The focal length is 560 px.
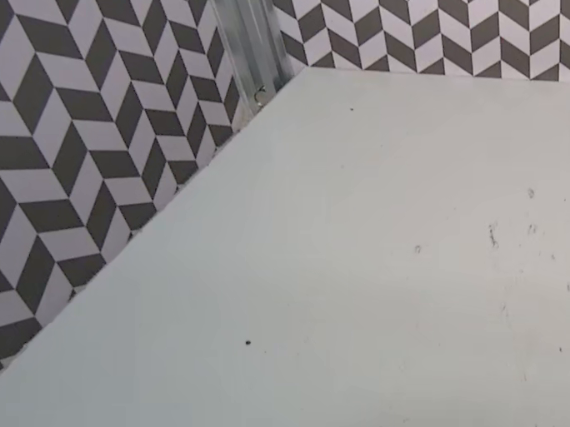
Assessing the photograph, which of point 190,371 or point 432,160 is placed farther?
point 432,160

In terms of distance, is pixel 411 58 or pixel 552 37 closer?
pixel 552 37

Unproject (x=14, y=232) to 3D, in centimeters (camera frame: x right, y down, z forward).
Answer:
(-13.5, 0.6, 38.9)

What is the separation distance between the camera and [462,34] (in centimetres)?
44.8

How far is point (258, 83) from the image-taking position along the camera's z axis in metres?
0.53

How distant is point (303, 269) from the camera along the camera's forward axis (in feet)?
1.02

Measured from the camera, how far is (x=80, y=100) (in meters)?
0.41

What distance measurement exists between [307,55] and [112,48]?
159mm

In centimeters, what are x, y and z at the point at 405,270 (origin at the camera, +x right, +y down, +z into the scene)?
(6.0, 2.8, 29.1)

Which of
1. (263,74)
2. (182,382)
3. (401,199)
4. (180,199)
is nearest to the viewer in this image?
(182,382)

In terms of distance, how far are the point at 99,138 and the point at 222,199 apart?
0.339 ft

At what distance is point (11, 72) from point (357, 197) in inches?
7.60

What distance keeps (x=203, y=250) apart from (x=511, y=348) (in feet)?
0.58

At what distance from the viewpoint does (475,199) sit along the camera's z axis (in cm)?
31.6

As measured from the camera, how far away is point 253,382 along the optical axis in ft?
0.89

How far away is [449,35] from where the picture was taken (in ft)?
1.49

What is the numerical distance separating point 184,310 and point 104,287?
47 millimetres

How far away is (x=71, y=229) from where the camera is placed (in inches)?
16.49

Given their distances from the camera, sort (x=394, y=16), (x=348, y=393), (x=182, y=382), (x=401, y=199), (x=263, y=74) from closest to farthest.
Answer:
(x=348, y=393) → (x=182, y=382) → (x=401, y=199) → (x=394, y=16) → (x=263, y=74)

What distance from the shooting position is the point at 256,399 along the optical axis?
0.26 m

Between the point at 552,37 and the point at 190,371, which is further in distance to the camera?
the point at 552,37

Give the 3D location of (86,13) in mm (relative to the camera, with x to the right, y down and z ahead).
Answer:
(-113, -118, 408)

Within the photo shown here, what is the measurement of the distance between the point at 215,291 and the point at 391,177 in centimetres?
11.2
